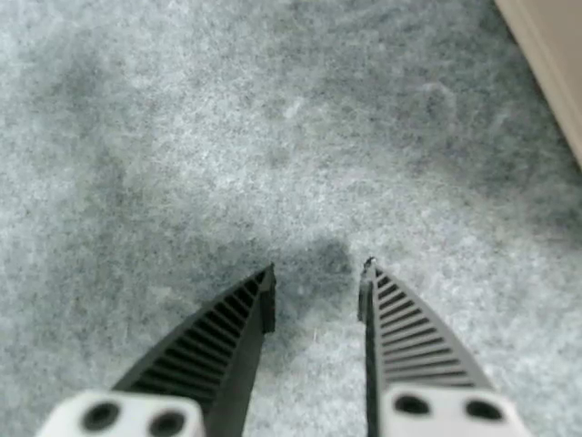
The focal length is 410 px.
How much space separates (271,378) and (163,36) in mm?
124

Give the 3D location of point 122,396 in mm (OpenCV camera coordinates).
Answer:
(-30, 31, 73)

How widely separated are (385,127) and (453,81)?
0.03 m

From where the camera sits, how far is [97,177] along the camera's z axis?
0.495 feet

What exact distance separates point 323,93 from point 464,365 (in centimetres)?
9.2

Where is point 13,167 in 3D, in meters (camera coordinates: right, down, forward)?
(-0.108, -0.020, 0.159)

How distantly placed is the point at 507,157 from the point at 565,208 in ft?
0.07

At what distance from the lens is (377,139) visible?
0.433 feet

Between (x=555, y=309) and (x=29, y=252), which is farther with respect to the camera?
(x=29, y=252)

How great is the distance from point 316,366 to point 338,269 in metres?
0.03

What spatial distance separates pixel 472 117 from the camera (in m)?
0.13

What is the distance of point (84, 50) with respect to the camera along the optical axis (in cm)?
15.4

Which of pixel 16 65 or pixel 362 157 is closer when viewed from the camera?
pixel 362 157

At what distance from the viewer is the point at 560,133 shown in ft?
0.40

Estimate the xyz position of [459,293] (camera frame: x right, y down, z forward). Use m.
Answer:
(0.051, 0.023, 0.126)

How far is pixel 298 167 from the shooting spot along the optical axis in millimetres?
136

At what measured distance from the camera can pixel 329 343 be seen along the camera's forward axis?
0.13 metres

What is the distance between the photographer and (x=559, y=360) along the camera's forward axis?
0.12 meters

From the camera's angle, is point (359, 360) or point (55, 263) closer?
point (359, 360)

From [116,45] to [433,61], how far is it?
112mm

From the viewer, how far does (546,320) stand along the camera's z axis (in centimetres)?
12.1
